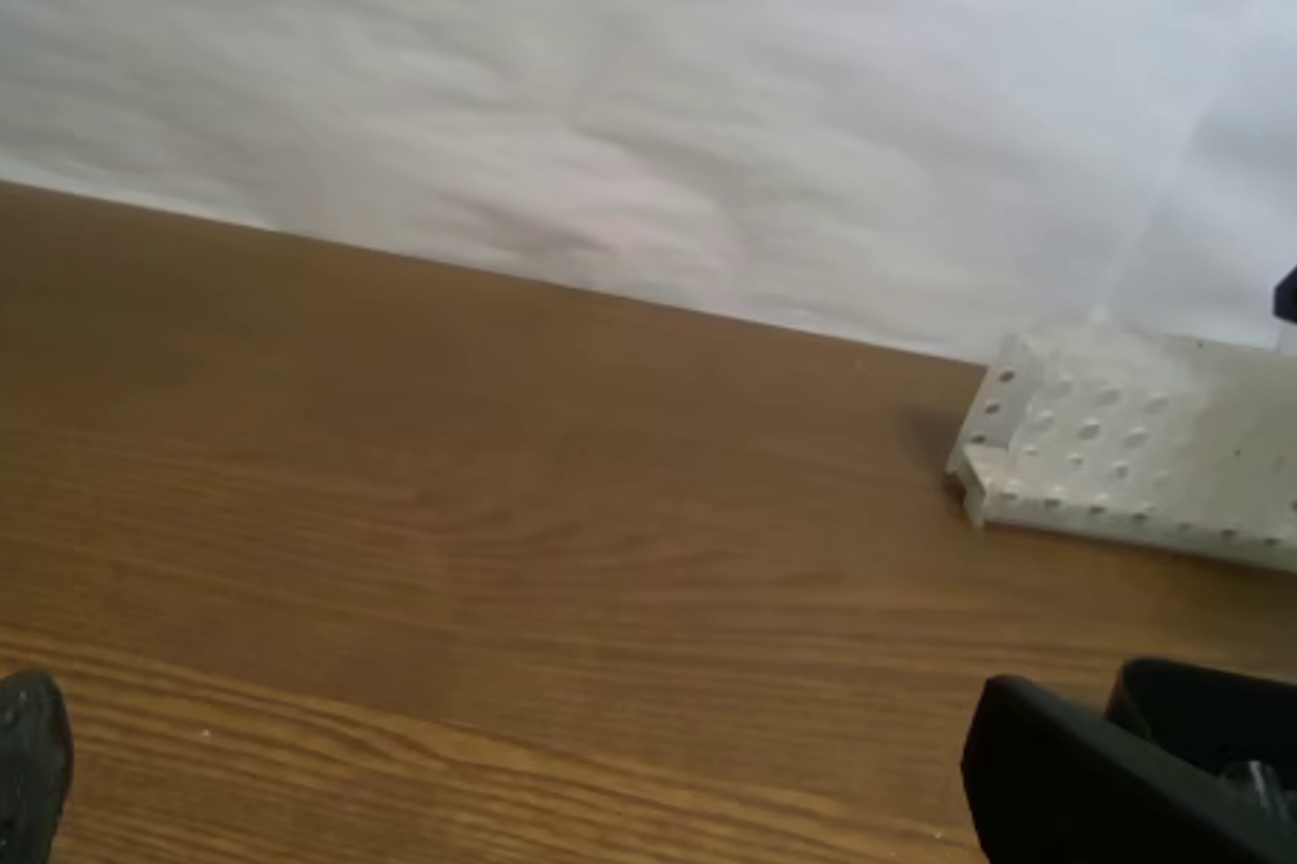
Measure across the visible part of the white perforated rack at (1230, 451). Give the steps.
Actual size ~ 10.1 cm
Edges: (1176, 548), (1211, 342)
Size in pixels = sqrt((1211 - 1176)**2 + (548 - 342)**2) = 209 px
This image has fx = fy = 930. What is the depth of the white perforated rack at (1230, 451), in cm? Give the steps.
Depth = focal length * actual size / size in pixels = 930 * 10.1 / 209 = 44.9 cm
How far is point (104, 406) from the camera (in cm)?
44.0
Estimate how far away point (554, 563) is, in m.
0.386
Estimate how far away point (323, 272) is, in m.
0.601
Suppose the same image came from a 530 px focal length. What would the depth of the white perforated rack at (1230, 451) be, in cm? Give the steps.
Depth = focal length * actual size / size in pixels = 530 * 10.1 / 209 = 25.6 cm
